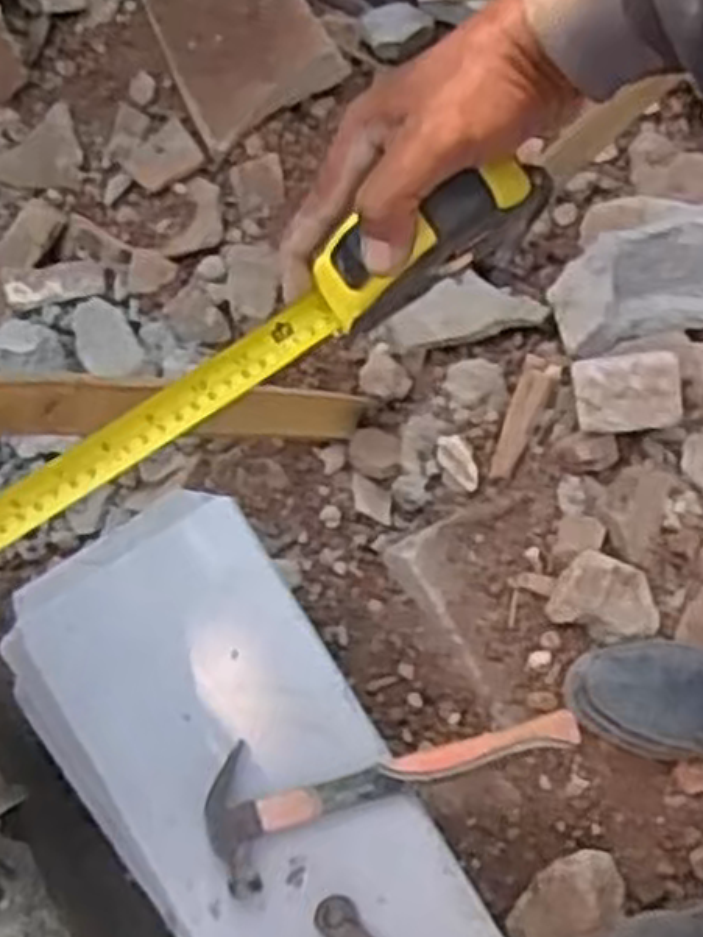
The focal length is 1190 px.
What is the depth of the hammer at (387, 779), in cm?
89.2
